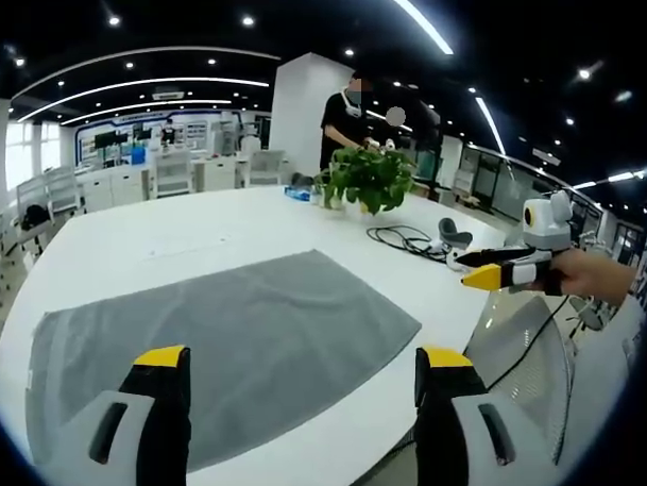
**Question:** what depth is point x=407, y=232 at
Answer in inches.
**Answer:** ~33.9 inches

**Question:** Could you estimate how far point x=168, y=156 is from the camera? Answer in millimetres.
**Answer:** ~2083 millimetres

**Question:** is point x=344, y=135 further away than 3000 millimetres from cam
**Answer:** No

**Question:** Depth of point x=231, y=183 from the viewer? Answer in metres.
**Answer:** ~2.634 metres

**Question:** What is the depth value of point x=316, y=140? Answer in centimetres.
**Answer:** ~317.1 centimetres

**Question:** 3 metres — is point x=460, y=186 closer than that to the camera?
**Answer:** No

